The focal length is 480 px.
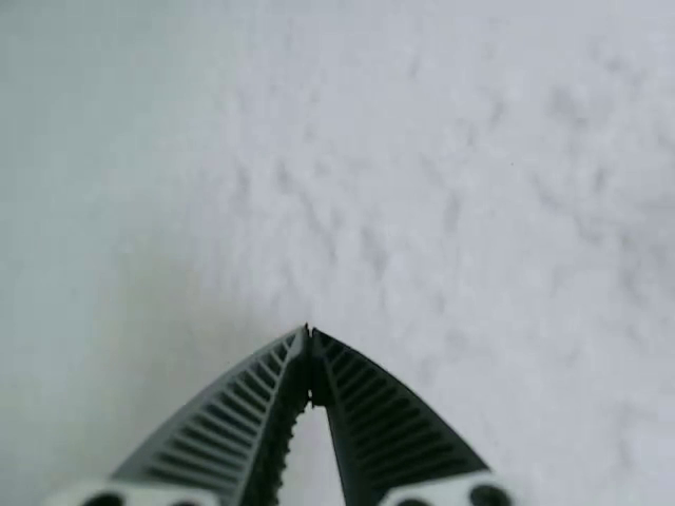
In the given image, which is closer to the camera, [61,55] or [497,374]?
[497,374]

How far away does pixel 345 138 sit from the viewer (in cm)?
19.0

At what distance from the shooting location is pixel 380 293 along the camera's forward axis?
0.17 meters

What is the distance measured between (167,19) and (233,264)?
0.13 metres

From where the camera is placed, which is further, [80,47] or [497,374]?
[80,47]

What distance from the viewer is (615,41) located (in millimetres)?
172

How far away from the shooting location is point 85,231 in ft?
0.69

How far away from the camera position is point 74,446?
0.18 metres

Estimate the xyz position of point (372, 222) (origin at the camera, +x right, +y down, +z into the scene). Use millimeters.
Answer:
(17, -9, 178)

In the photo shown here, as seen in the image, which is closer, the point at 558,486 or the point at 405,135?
the point at 558,486

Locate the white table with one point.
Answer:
(443, 158)

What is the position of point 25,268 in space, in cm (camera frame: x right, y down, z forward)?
(-13.2, 0.9, 21.1)

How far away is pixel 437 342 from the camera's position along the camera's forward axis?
0.16 meters

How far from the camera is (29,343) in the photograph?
200 mm

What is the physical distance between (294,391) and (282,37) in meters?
0.16

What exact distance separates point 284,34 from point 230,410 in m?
0.17

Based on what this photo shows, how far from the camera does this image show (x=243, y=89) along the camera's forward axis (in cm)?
20.7

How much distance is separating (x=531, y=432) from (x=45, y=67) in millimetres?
268
